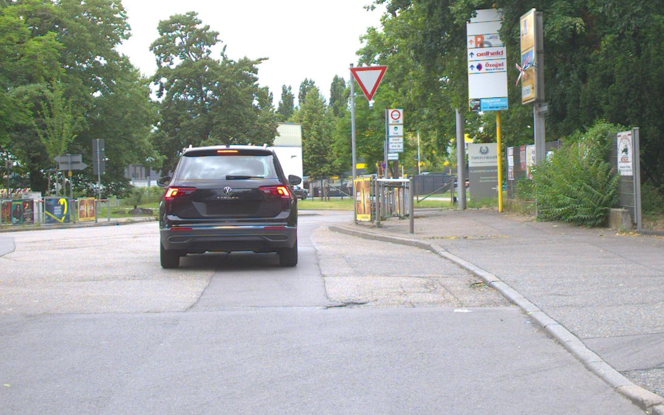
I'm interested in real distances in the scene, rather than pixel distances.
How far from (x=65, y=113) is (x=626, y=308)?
56539mm

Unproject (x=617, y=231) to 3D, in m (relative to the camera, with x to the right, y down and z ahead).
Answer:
(4.56, 0.37, 23.15)

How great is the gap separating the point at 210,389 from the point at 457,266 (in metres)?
9.71

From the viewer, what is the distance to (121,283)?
17.2m

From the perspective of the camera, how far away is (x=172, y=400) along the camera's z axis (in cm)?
921

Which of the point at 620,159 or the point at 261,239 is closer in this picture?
the point at 261,239

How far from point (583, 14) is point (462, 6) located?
3.48 metres

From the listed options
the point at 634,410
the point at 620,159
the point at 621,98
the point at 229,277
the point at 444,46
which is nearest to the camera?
the point at 634,410

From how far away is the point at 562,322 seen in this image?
12.4m

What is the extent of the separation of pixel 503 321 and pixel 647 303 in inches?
58.5

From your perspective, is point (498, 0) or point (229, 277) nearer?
point (229, 277)

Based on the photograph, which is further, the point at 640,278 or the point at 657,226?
the point at 657,226

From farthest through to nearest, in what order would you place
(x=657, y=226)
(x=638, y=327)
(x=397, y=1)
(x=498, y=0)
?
(x=397, y=1) > (x=498, y=0) > (x=657, y=226) > (x=638, y=327)

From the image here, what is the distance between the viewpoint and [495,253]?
20.4 meters

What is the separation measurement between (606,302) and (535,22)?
52.6 feet

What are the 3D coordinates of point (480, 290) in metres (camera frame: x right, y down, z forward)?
(1.60, 0.89, 15.60)

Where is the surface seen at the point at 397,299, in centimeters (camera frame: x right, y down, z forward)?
(67, 92, 1473)

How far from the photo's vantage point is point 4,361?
10.9m

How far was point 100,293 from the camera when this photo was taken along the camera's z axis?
15886 mm

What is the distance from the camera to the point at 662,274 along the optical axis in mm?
16150

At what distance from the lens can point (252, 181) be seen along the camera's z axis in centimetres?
1807

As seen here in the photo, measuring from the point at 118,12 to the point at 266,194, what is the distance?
57351 mm

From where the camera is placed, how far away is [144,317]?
13523mm
